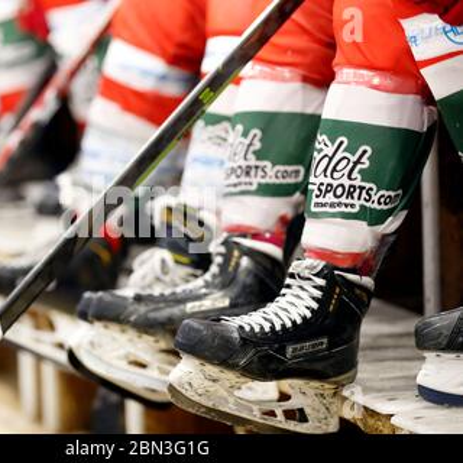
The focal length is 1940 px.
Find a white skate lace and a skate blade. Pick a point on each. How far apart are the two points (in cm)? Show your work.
White skate lace: at (287, 301), depth ~ 242.1 cm
Skate blade: at (243, 413), depth ~ 248.7 cm
Difference across the image ~ 15.3 cm
Depth difference = 248.7 - 242.1 = 6.6 cm
Straight-line distance = sqrt(difference across the image**2 + depth difference**2) = sqrt(15.3**2 + 6.6**2) = 16.7 cm
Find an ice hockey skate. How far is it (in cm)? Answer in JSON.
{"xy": [165, 307], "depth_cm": 260.7}
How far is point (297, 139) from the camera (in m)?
2.551
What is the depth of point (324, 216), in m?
2.404
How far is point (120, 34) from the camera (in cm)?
294.2
